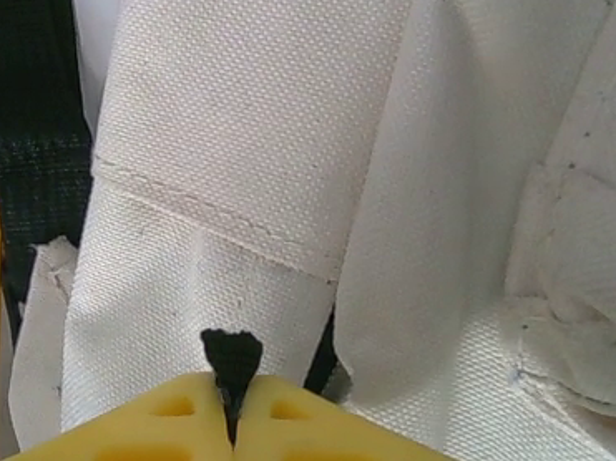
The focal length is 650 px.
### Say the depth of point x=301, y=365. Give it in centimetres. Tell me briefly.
The estimated depth of point x=301, y=365 from the camera is 11.8 centimetres.

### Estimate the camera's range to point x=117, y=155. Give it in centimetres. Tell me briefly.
Looking through the camera, point x=117, y=155 is about 11.6 centimetres away.

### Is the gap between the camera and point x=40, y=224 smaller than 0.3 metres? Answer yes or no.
yes

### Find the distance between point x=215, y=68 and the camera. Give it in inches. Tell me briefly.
Along the camera's viewing axis, point x=215, y=68 is 4.3 inches out.

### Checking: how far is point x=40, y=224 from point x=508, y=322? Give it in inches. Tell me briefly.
Going straight from point x=40, y=224 to point x=508, y=322 covers 4.4 inches.

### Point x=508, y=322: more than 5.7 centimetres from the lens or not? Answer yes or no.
yes

